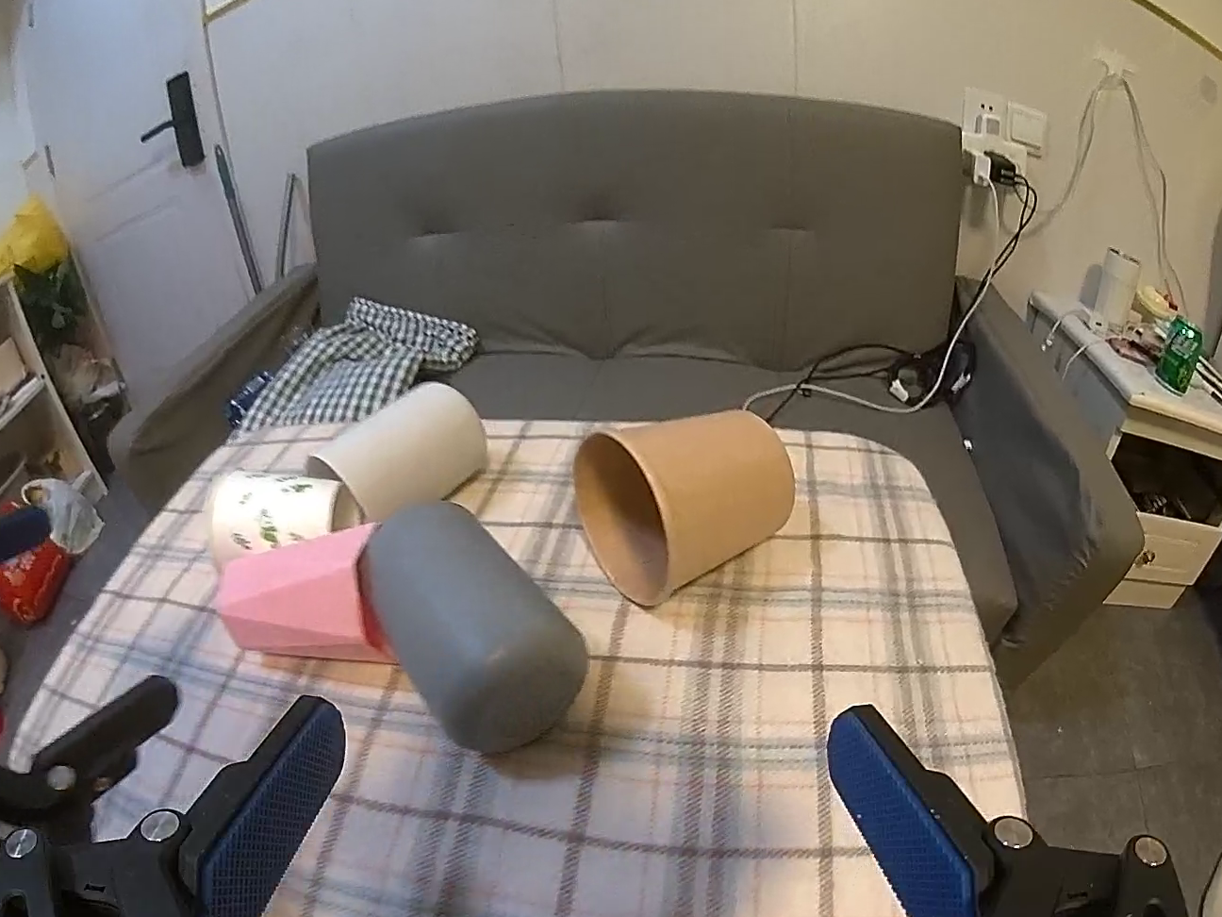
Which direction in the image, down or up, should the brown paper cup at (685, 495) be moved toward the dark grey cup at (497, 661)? down
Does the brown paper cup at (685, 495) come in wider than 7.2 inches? no
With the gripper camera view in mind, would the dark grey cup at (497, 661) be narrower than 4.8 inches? yes
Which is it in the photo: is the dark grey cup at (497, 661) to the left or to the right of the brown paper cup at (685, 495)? left
